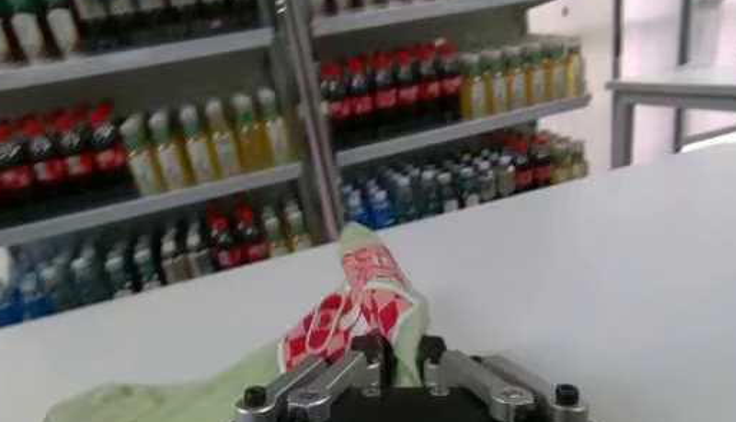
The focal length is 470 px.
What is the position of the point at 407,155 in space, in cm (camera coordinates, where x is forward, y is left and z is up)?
(164.4, -13.6, 19.1)

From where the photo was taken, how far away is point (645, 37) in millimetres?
2286

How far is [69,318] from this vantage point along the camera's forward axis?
1.564 feet

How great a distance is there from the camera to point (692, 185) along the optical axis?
559 millimetres

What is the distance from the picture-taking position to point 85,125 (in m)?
1.181

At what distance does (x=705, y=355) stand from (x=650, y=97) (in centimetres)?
117.9

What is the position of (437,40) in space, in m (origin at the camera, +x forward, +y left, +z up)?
(1.672, -0.243, 0.593)

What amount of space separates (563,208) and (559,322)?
0.775 feet

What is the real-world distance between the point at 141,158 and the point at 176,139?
0.101m

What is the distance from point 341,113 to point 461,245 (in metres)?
0.895

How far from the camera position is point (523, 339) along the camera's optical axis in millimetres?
338

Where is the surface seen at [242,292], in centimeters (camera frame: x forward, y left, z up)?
(47.4, 12.7, -8.3)

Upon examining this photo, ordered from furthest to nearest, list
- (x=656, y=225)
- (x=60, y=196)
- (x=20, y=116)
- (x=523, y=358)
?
1. (x=20, y=116)
2. (x=60, y=196)
3. (x=656, y=225)
4. (x=523, y=358)

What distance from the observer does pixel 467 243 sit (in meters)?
0.501

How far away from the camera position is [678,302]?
35.2 cm

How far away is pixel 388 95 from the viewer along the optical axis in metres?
1.358

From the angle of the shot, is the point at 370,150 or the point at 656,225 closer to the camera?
the point at 656,225

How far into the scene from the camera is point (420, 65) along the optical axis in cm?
137.9

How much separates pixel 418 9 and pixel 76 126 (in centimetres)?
93.9

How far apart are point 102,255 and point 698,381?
1402 millimetres

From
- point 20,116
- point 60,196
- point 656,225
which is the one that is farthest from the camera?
point 20,116

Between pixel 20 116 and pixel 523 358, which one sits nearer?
pixel 523 358
